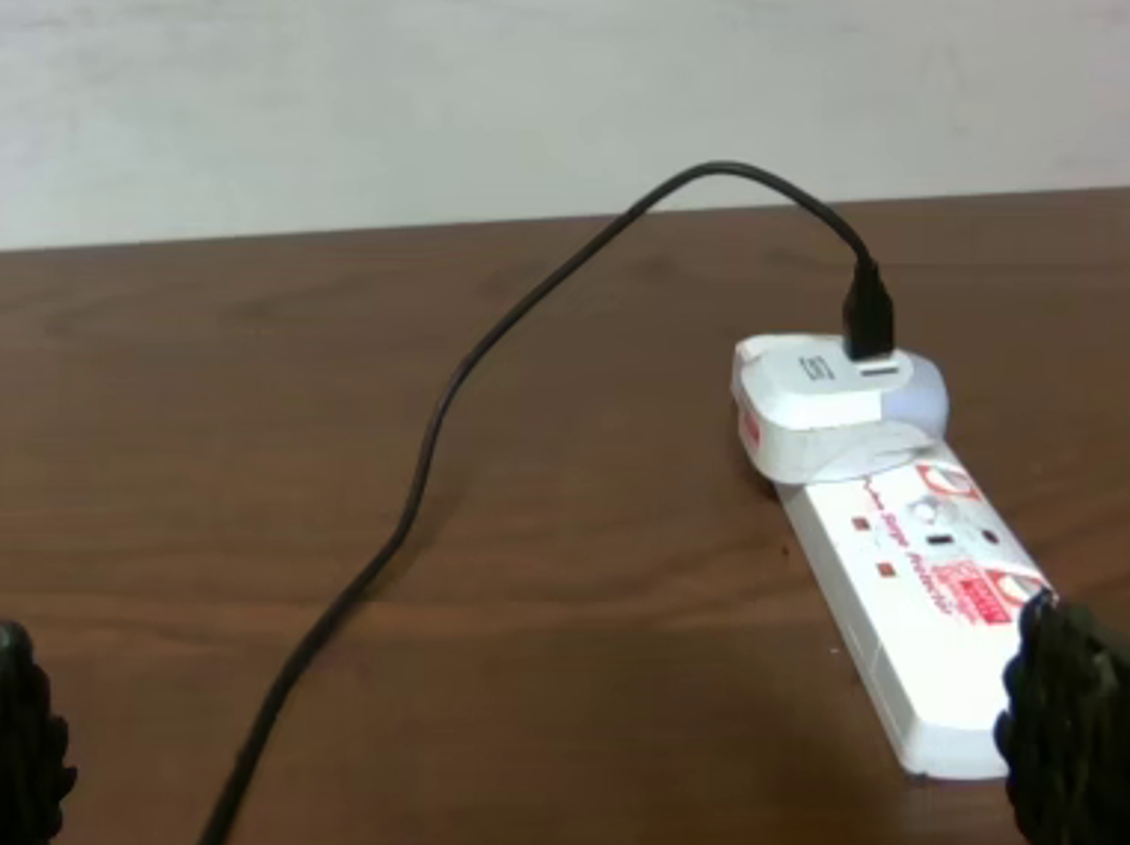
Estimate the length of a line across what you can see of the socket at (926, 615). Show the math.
True span ≈ 6.6 cm
Edge pixels: (850, 649), (1037, 566)
Span in the image = √((1037 - 850)² + (649 - 566)²) = 205 px
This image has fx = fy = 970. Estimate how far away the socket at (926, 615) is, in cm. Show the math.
Distance = focal length · true span / span in the image = 970 · 6.6 / 205 = 31.2 cm
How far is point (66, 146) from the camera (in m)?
0.583
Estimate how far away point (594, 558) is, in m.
0.350
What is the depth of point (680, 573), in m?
0.342
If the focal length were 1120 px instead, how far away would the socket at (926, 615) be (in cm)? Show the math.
Distance = focal length · true span / span in the image = 1120 · 6.6 / 205 = 36.1 cm
